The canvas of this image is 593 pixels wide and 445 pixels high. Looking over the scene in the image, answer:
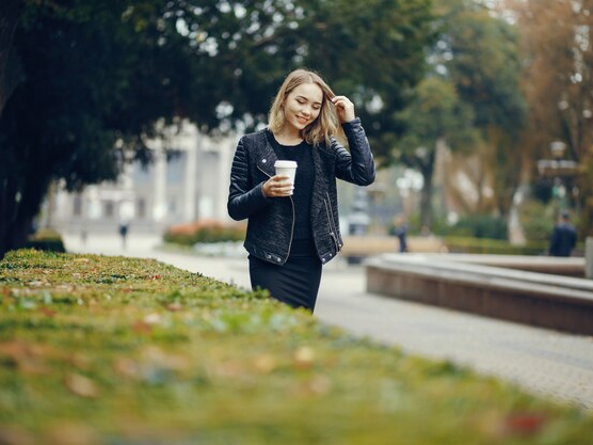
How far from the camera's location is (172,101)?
18.2 metres

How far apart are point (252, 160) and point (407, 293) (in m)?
13.5

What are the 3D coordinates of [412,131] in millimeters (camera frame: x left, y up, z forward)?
(-5096, 3993, 44662)

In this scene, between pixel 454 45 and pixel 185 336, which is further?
pixel 454 45

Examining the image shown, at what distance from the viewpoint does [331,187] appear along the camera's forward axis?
17.4 feet

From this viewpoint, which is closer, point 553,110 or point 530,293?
point 530,293

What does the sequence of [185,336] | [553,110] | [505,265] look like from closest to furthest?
1. [185,336]
2. [505,265]
3. [553,110]

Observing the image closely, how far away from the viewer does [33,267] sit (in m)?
5.93

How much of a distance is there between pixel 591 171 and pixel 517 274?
14485 millimetres

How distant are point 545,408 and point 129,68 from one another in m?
14.7

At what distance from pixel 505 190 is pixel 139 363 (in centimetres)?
5015

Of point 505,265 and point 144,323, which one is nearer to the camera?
point 144,323

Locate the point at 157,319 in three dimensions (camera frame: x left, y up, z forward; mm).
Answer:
(450, -314, 3270)

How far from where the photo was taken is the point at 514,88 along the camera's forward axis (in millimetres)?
48323

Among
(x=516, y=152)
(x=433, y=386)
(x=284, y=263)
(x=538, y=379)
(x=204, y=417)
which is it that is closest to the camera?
(x=204, y=417)

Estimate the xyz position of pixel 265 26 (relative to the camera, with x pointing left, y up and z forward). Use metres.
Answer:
(0.56, 3.47, 17.92)

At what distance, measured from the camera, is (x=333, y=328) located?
3.25 metres

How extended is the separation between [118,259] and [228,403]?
5.00m

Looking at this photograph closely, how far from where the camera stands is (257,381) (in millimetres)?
2345

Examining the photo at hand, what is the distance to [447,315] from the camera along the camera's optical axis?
1568cm

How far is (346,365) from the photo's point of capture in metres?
2.61

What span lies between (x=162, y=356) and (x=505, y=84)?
47.4m

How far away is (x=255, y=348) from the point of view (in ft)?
9.17
